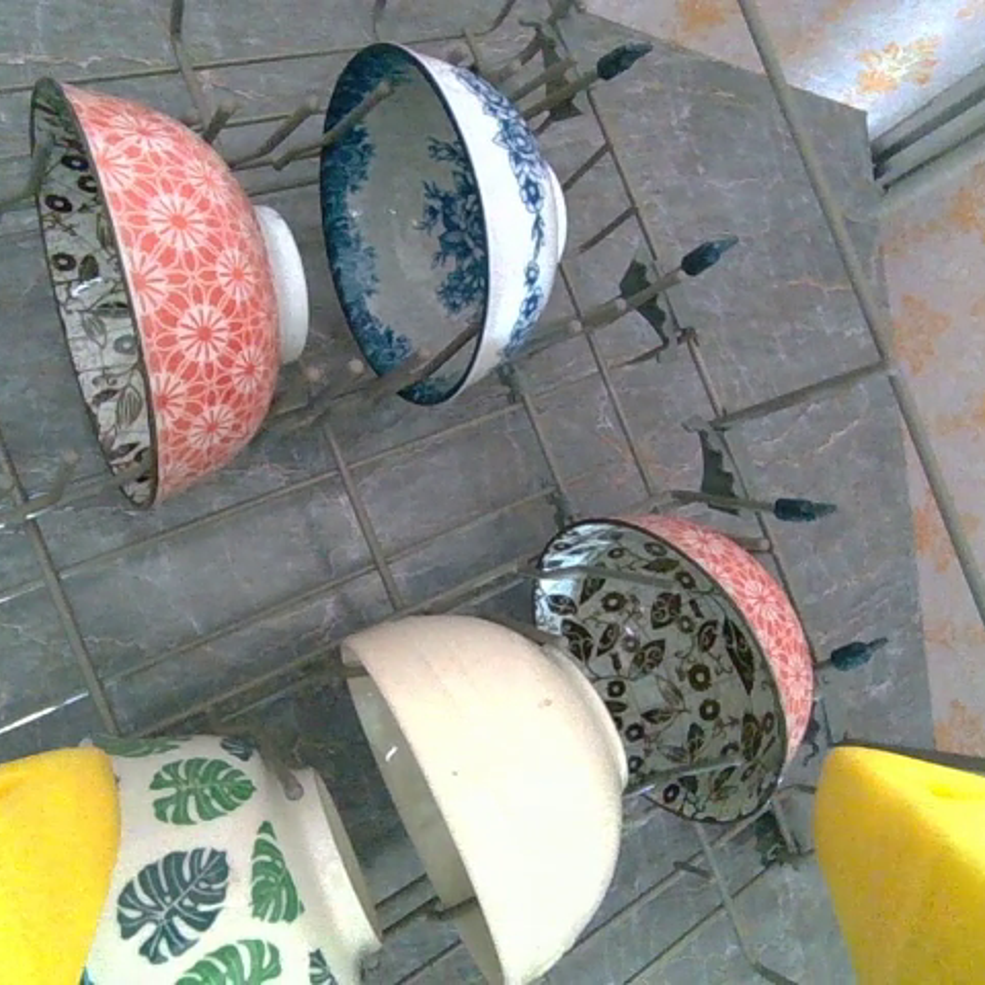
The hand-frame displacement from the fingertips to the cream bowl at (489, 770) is 0.006 m right, 0.084 m down and 0.085 m forward.
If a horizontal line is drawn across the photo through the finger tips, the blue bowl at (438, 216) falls above it.
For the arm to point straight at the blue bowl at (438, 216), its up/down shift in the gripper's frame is 0.030 m up.
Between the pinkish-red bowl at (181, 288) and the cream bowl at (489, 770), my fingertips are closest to the cream bowl.
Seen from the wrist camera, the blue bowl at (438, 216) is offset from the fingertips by 0.011 m left.
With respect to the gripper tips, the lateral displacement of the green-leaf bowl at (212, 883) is 0.061 m left.
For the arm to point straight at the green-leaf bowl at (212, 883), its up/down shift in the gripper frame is 0.095 m down.
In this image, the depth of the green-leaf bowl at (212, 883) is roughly 0.189 m.
